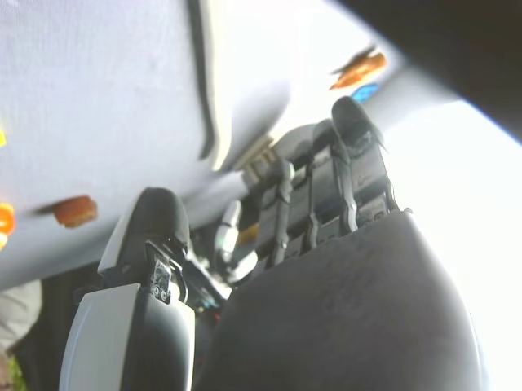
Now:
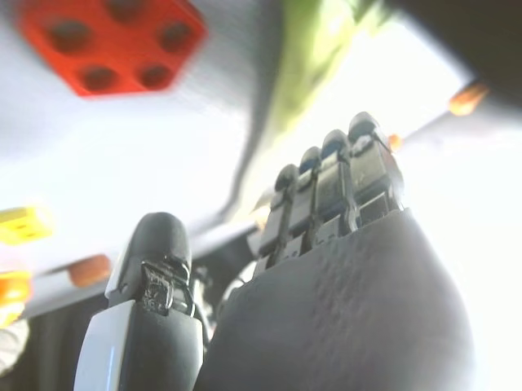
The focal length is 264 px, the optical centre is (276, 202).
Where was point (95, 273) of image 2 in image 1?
[80, 212]
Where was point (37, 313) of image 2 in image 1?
[50, 273]
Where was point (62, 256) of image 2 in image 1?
[41, 190]
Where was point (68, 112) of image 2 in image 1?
out of view
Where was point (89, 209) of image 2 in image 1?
[41, 119]
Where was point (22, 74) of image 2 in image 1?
out of view
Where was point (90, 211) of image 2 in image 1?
[45, 123]
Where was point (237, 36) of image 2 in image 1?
out of view
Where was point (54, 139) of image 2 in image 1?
out of view
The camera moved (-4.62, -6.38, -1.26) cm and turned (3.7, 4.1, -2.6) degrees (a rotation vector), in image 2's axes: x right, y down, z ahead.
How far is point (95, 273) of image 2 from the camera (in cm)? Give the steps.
In image 1: (80, 212)
Lens distortion: small
Corrected for the turn = (80, 212) rotated by (-3.7, -4.1, 2.6) degrees = (48, 220)
Parallax in y = 220 − 273 = -53 px
Pixels from centre = 220 − 202 = 18 px
Depth = (focal length × move down − pixels from centre × move ahead) ÷ parallax = (264 × (-6.38) − 18 × (-1.26)) ÷ (-53) = (-1684.32 − (-22.68)) ÷ (-53) = -1661.64 ÷ (-53) = 31.4 cm
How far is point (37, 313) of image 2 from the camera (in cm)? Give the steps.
In image 1: (50, 273)
Lens distortion: too large to triangulate
Depth ≈ 54.7 cm
